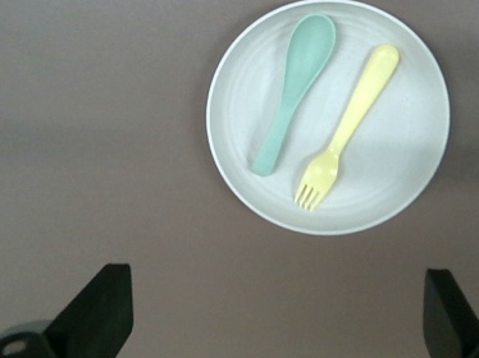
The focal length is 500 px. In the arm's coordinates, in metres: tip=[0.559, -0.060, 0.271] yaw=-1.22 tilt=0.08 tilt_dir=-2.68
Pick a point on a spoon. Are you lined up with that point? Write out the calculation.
Spoon: at (310, 42)
Where the gripper would land: (295, 127)
Gap right in the picture ≈ 0.014 m
Gap up in the picture ≈ 0.074 m
Picture right, in the arm's axes = (cos(yaw), sin(yaw)) = (cos(-1.22), sin(-1.22)) = (0.344, -0.939)
Picture up, in the arm's axes = (-sin(yaw), cos(yaw)) = (0.939, 0.344)
Move = gap right × picture right + gap up × picture up = 0.014 × (0.344, -0.939) + 0.074 × (0.939, 0.344) = (0.074, 0.012) m
Goal = tip + move = (0.559, -0.060) + (0.074, 0.012) = (0.633, -0.048) m
Distance to move = √(0.074² + 0.012²) = 0.075 m
Lined up (within 0.02 m)? 0.075 ≥ 0.02, so no
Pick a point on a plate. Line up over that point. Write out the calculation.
Plate: at (392, 155)
Where the gripper would land: (295, 127)
Gap right in the picture ≈ 0.085 m
Gap up in the picture ≈ -0.027 m
Picture right, in the arm's axes = (cos(yaw), sin(yaw)) = (cos(-1.22), sin(-1.22)) = (0.344, -0.939)
Picture up, in the arm's axes = (-sin(yaw), cos(yaw)) = (0.939, 0.344)
Move = gap right × picture right + gap up × picture up = 0.085 × (0.344, -0.939) + (-0.027) × (0.939, 0.344) = (0.004, -0.089) m
Goal = tip + move = (0.559, -0.060) + (0.004, -0.089) = (0.563, -0.149) m
Distance to move = √(0.004² + (-0.089)²) = 0.089 m
Lined up before moving (within 0.02 m)? 0.089 ≥ 0.02, so no
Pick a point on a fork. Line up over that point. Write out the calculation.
Fork: at (319, 179)
Where the gripper would land: (295, 127)
Gap right in the picture ≈ 0.020 m
Gap up in the picture ≈ -0.045 m
Picture right, in the arm's axes = (cos(yaw), sin(yaw)) = (cos(-1.22), sin(-1.22)) = (0.344, -0.939)
Picture up, in the arm's axes = (-sin(yaw), cos(yaw)) = (0.939, 0.344)
Move = gap right × picture right + gap up × picture up = 0.020 × (0.344, -0.939) + (-0.045) × (0.939, 0.344) = (-0.035, -0.034) m
Goal = tip + move = (0.559, -0.060) + (-0.035, -0.034) = (0.524, -0.094) m
Distance to move = √((-0.035)² + (-0.034)²) = 0.049 m
Lined up before moving (within 0.02 m)? 0.049 ≥ 0.02, so no
